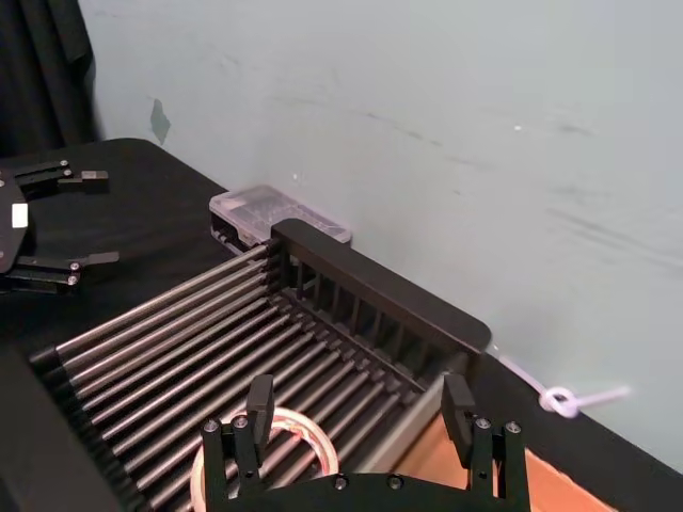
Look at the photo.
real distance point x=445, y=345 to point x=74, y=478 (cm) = 23
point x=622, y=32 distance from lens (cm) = 25
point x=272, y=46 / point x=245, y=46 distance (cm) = 5
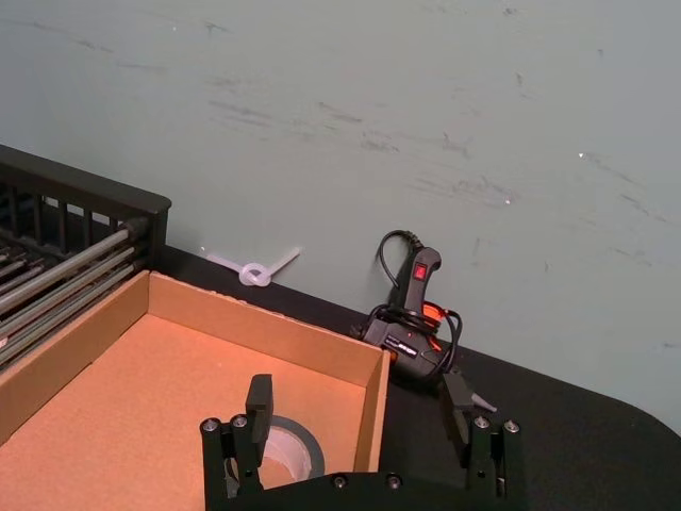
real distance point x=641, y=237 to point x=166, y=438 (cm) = 37
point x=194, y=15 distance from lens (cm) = 35
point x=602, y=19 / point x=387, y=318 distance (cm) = 26
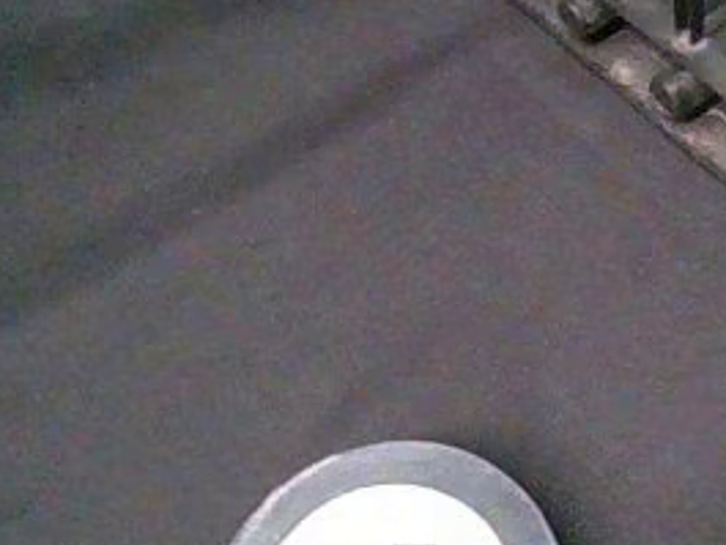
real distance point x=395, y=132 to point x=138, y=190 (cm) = 6
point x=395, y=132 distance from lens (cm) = 26
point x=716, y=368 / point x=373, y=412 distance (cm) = 7
